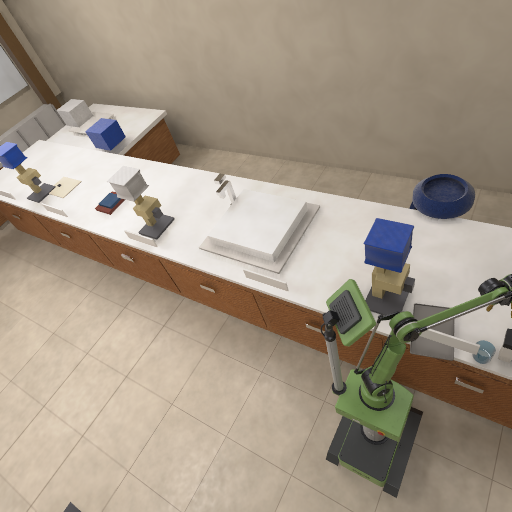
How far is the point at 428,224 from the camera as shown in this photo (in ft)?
9.632

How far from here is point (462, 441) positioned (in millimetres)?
2724

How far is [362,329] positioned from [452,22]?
2.931 meters

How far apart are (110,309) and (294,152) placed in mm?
3029

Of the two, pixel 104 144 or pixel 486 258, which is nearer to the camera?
pixel 486 258

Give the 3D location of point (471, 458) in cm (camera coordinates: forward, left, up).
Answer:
(264.8, -148.1, -139.2)

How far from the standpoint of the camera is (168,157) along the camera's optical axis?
5.758 metres

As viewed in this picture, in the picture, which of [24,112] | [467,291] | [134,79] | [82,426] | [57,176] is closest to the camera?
[467,291]

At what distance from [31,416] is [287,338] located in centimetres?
255.7

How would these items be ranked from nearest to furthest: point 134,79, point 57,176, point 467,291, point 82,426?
point 467,291
point 82,426
point 57,176
point 134,79

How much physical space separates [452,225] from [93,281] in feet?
12.855

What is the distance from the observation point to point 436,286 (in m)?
2.587

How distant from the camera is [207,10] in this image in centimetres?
420.2

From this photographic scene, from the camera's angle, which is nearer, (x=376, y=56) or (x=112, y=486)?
(x=112, y=486)

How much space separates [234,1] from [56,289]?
3846 millimetres

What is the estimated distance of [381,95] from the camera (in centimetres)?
393.3

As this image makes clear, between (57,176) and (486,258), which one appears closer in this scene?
(486,258)

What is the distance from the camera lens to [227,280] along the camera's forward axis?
121.90 inches

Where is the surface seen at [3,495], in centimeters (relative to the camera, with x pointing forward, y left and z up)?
(325.6, 213.4, -202.4)

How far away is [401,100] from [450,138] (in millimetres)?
633

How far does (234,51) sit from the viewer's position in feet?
14.505

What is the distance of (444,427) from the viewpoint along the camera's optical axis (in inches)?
110.45

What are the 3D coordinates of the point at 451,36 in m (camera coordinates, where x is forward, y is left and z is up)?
(3.237, -1.643, 1.845)
